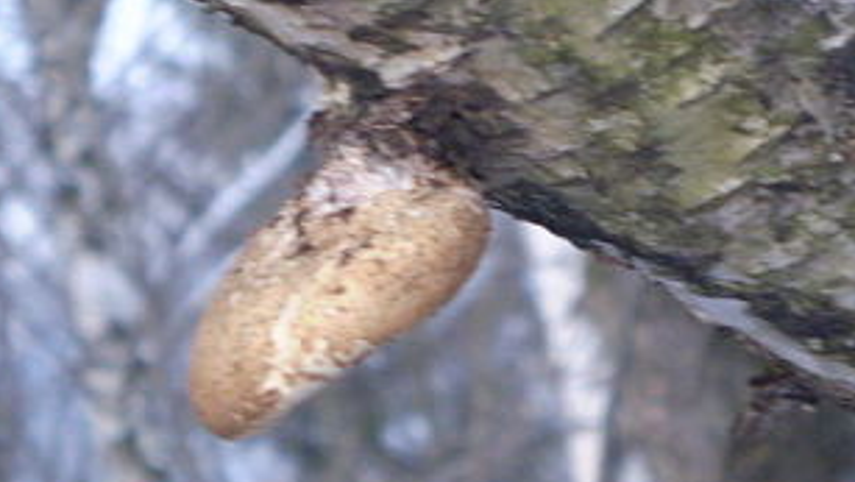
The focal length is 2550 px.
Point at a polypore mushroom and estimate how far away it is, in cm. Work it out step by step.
Location: (332, 282)
Edge pixels: (193, 408), (452, 174)
Span in pixels = sqrt((452 - 193)^2 + (408 - 174)^2) = 349 px
Actual span ≈ 9.5 cm
Distance from the camera = focal length * actual span / span in pixels = 2550 * 9.5 / 349 = 69.4 cm
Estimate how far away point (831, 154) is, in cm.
66.8
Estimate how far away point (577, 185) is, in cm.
67.6
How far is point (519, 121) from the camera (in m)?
0.663
